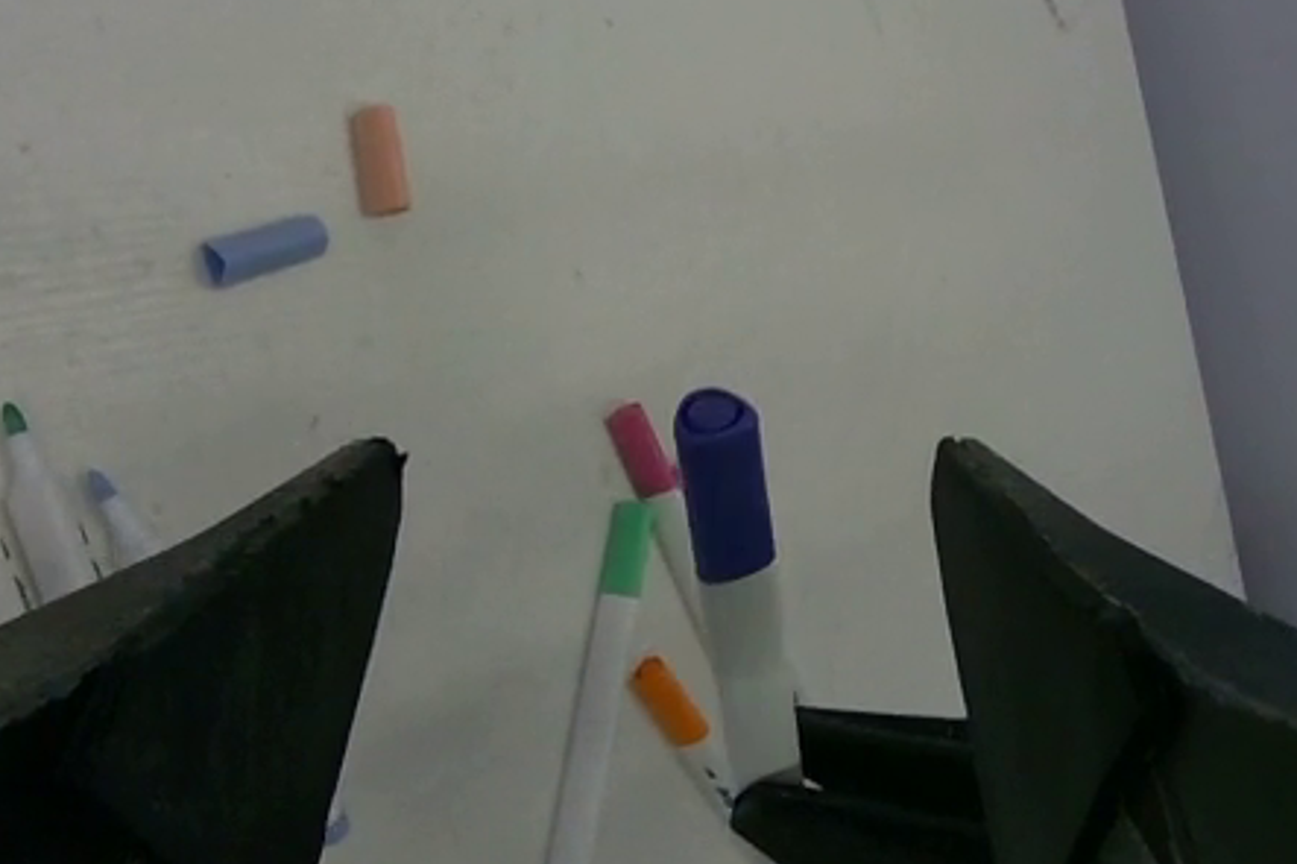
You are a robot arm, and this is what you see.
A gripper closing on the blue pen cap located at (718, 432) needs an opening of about 0.4 inches.
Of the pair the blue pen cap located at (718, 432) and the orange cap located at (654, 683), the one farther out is the orange cap.
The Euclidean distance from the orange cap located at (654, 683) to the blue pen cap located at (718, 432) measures 9.6 inches.
